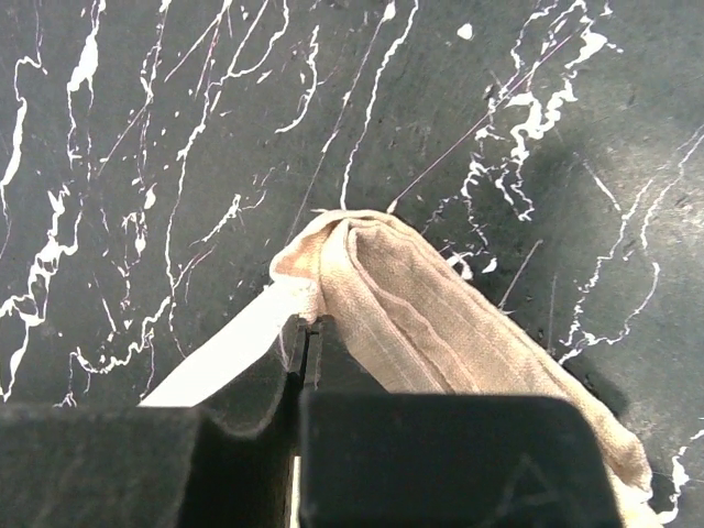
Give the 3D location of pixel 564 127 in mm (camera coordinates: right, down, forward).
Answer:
(64, -42, 147)

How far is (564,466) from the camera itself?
3.1 cm

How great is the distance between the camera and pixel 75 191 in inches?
8.99

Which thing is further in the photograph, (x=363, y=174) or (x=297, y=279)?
(x=363, y=174)

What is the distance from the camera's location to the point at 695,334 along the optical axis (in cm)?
14.3

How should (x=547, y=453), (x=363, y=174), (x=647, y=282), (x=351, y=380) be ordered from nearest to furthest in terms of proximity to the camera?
(x=547, y=453), (x=351, y=380), (x=647, y=282), (x=363, y=174)

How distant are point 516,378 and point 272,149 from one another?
0.12 m

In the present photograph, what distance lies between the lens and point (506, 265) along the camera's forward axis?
6.29 inches

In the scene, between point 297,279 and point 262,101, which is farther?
point 262,101

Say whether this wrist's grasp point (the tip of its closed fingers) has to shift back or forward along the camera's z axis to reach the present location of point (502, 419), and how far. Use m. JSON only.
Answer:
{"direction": "back", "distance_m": 0.116}

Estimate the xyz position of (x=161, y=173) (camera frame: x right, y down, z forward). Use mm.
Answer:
(-84, -40, 207)

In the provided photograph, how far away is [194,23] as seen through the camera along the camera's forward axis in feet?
0.62

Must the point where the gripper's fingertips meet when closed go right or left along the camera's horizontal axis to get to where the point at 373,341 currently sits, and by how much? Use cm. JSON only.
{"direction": "right", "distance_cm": 2.0}

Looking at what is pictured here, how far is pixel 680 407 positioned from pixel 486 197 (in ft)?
0.29

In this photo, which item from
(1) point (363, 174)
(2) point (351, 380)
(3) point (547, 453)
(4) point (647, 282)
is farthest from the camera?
(1) point (363, 174)

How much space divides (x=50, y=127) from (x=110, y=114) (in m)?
0.04

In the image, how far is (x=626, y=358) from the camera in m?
0.15

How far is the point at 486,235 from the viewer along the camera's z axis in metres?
0.16

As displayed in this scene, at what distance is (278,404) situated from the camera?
0.08 meters

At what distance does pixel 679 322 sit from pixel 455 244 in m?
0.07

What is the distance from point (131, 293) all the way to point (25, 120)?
104 mm

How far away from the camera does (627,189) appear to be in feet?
0.47

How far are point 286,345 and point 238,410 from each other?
0.04 m

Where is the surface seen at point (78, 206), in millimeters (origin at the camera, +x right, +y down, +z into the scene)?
(-135, -28, 229)

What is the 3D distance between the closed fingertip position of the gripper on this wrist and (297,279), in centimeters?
1.5

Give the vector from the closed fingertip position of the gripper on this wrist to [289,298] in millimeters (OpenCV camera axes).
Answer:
(-7, -8, 1)
